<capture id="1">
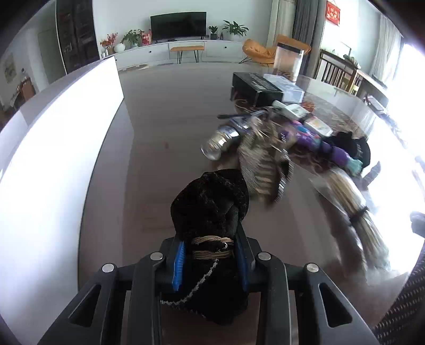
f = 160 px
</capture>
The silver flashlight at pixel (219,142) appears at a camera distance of 6.4 inches.
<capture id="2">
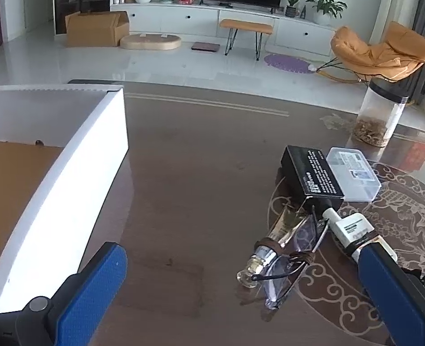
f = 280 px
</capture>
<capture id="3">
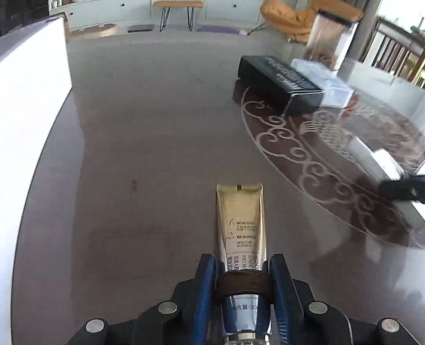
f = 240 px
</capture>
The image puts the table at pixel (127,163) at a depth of 7.6 inches.
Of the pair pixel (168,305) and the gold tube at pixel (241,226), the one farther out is the gold tube at pixel (241,226).
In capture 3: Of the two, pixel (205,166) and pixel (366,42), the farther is pixel (366,42).
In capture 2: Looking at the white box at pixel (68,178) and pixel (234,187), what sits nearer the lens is the white box at pixel (68,178).
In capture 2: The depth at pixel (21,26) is 111.9 inches.
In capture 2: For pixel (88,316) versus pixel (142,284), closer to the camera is pixel (88,316).
